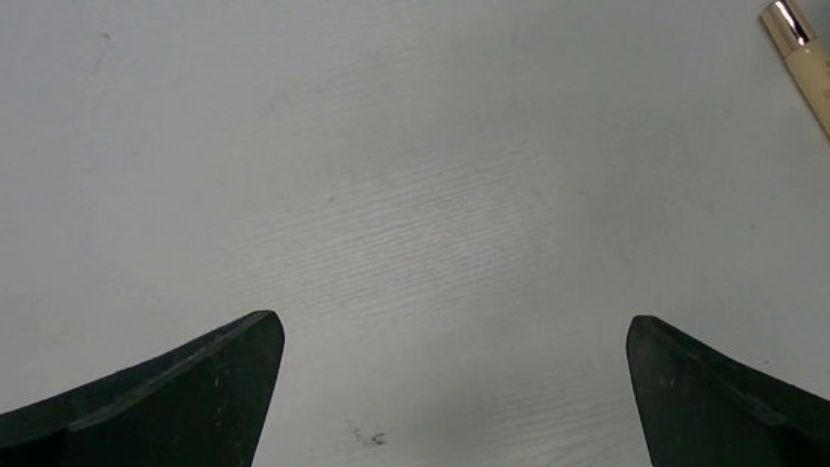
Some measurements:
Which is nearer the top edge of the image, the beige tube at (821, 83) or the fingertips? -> The beige tube at (821, 83).
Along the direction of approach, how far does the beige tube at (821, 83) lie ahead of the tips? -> Approximately 190 mm.
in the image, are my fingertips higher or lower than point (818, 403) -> Higher.
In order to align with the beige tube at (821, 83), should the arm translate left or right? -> Right.
